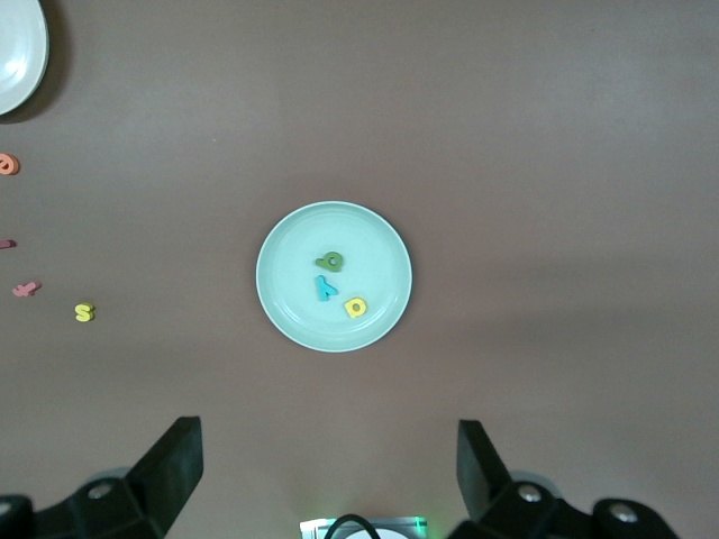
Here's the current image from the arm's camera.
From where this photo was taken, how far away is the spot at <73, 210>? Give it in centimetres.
It's about 56.3 centimetres away.
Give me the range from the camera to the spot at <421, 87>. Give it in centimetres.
I'd estimate 52.5 centimetres.
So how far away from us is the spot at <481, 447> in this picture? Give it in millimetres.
Close to 127 millimetres.
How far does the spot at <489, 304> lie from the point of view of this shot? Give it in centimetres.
58.7 centimetres.
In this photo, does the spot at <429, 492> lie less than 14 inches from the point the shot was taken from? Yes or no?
No.
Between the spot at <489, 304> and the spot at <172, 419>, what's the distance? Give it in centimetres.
About 48.3 centimetres, straight-line.
